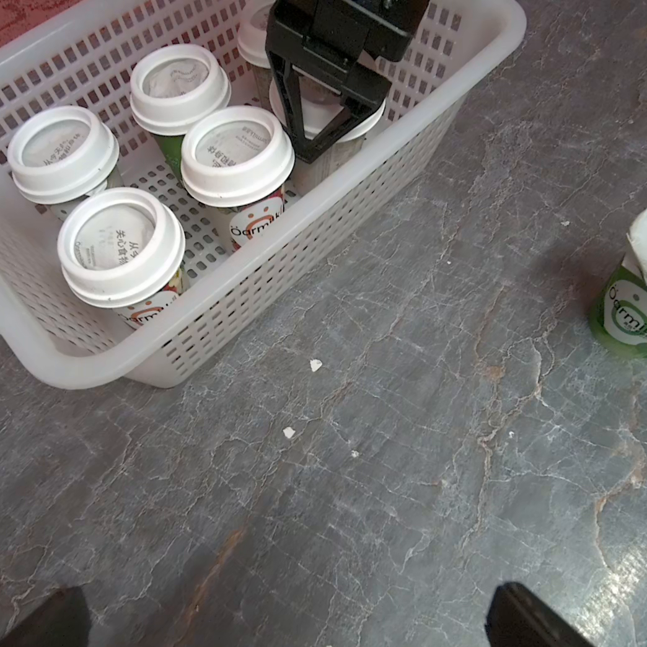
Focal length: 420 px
> What is the fingertip distance to the pale perforated basket at (189, 348)? Round it.
Estimated at 17 cm.
